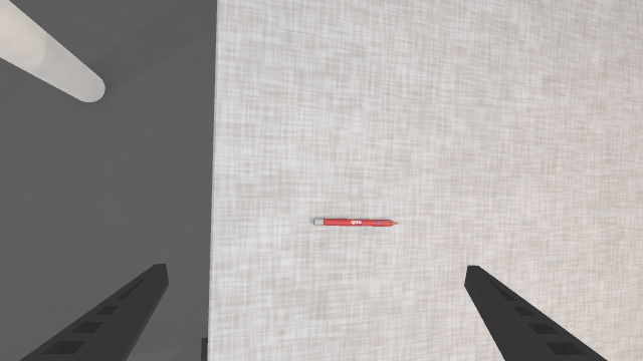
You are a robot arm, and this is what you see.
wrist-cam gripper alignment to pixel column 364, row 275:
right: 0.055 m, down: 0.186 m
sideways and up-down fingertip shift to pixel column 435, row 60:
right: 0.149 m, up: 0.058 m
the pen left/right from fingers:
right: 0.041 m
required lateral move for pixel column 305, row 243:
left
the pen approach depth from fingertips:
0.271 m
